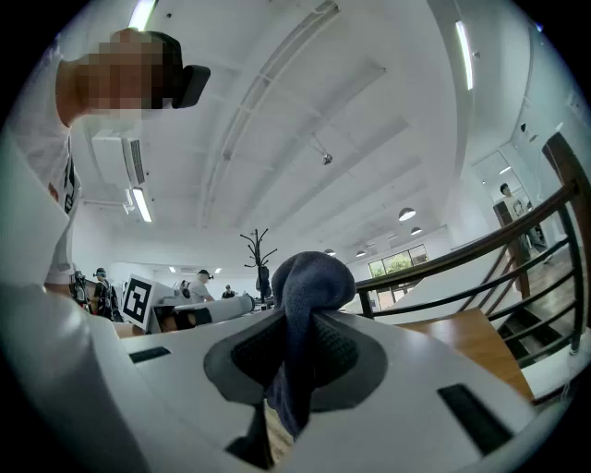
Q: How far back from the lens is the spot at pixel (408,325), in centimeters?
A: 55 centimeters
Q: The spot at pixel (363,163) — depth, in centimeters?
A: 352 centimeters
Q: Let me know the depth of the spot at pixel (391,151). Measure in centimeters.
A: 317 centimeters
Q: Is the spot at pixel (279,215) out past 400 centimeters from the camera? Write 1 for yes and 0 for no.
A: 1
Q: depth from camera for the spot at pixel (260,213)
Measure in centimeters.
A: 469 centimeters
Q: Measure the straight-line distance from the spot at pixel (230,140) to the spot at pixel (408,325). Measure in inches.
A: 139 inches
